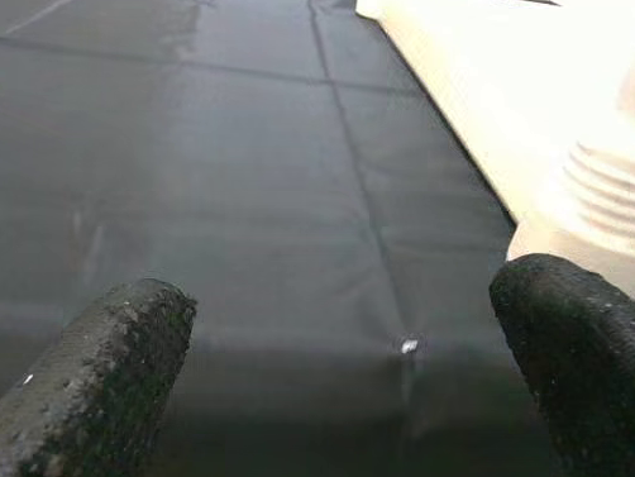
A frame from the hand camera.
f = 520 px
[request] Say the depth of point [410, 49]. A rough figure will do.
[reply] around 48 centimetres
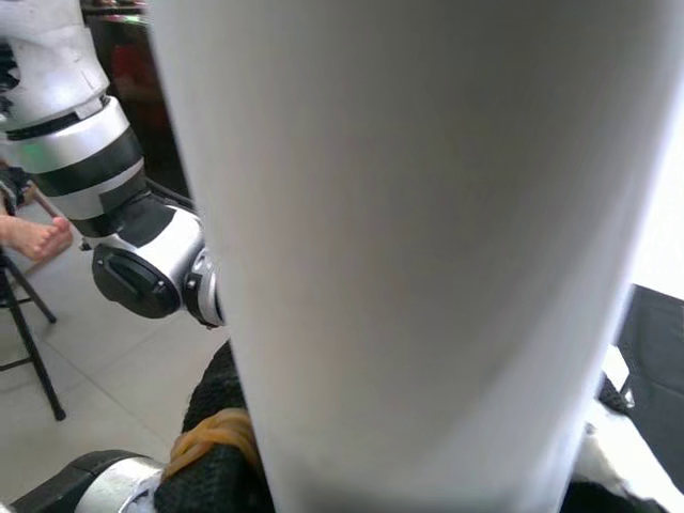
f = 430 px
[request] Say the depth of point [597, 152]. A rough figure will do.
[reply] around 4 centimetres
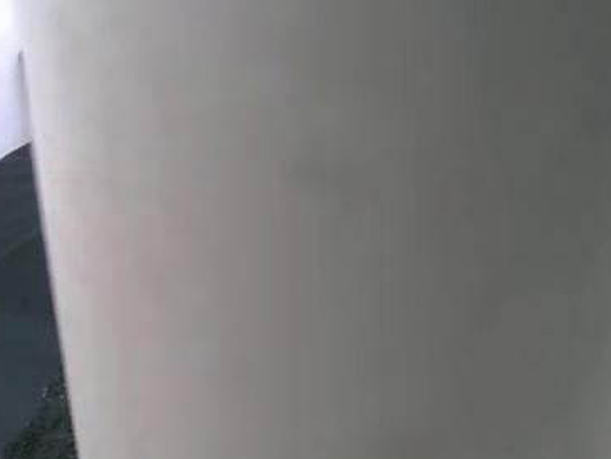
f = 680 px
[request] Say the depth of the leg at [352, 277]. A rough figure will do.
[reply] around 4 centimetres
